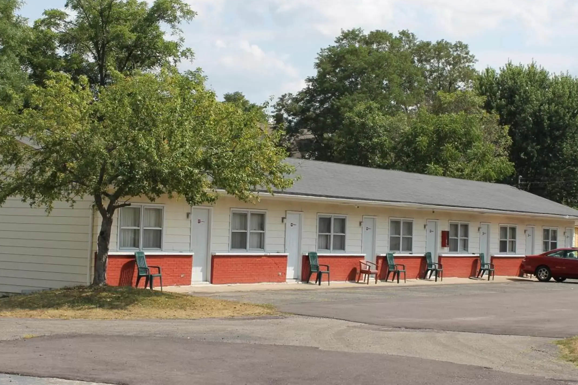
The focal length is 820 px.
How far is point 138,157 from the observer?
16749 millimetres

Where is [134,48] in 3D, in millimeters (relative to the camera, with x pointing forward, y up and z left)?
(47867, 8407, 9019)

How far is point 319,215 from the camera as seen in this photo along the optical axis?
27.4 metres

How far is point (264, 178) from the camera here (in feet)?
63.3

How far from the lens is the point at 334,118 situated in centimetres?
6564

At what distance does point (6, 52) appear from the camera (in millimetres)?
42825

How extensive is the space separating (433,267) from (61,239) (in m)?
15.2

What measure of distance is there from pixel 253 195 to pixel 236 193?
151cm

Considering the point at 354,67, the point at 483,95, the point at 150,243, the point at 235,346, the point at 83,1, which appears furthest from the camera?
the point at 354,67

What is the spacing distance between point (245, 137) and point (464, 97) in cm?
3876

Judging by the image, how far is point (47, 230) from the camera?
867 inches

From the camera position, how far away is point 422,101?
69.9 m

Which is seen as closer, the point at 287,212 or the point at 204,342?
the point at 204,342

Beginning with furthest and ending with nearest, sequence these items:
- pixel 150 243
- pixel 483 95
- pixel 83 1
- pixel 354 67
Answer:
pixel 354 67, pixel 483 95, pixel 83 1, pixel 150 243

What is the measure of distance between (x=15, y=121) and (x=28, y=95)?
2.64m

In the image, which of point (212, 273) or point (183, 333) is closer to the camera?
point (183, 333)

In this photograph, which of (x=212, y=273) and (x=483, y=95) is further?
(x=483, y=95)

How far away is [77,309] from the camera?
1658 cm

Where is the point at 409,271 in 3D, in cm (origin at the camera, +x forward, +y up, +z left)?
(3090, -302, -458)

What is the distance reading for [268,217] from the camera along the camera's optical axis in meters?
25.6

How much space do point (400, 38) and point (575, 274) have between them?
45640 mm

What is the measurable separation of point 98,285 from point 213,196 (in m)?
3.30

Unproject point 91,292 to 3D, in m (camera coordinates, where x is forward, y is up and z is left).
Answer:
(17.88, -2.20, 4.35)
